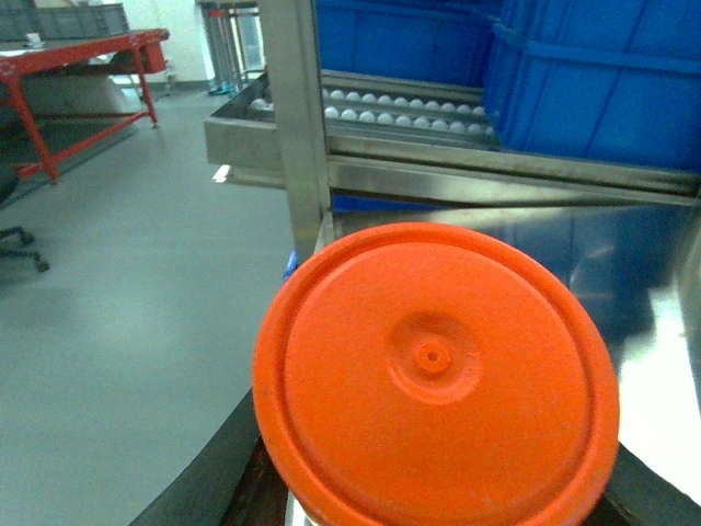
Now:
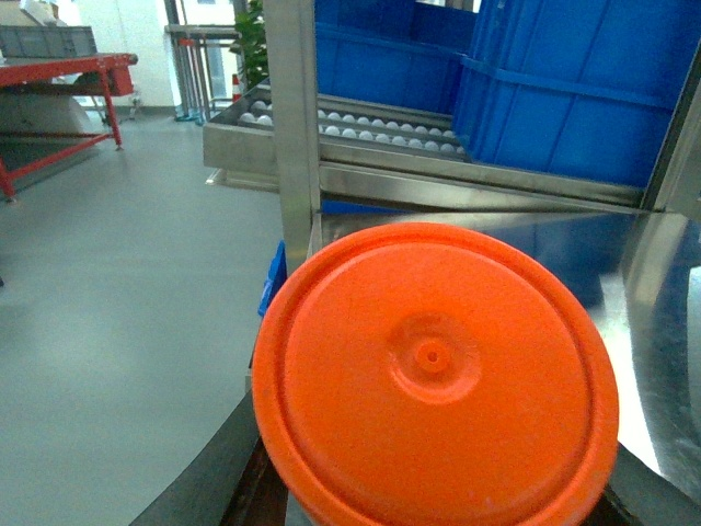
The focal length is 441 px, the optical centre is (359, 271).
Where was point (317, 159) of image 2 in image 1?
[324, 154]
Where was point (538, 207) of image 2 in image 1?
[576, 200]
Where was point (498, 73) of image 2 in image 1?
[530, 47]
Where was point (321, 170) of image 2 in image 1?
[329, 165]
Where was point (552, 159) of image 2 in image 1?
[593, 143]
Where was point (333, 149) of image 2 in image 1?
[343, 141]
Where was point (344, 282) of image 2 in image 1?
moved
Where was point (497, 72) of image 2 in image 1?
[529, 46]
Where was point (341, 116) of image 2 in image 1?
[360, 96]
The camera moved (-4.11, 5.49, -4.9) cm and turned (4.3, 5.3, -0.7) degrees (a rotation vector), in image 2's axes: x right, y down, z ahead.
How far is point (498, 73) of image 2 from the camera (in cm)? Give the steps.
Match in image 1: (530, 47)
Lens distortion: small
Corrected for the turn = (530, 47) rotated by (-4.3, -5.3, 0.7) degrees = (482, 95)
Shift in y = 95 − 73 = 22 px
Pixels from centre = 95 − 271 = -176 px
Depth = (focal length × move down − pixels from centre × move ahead) ÷ shift = (441 × 5.49 − (-176) × (-4.9)) ÷ 22 = (2421.09 − 862.4) ÷ 22 = 1558.69 ÷ 22 = 70.8 cm
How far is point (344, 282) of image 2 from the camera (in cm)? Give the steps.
Match in image 1: it moved, so can't triangulate
Depth by eye ≈ 6.6 cm
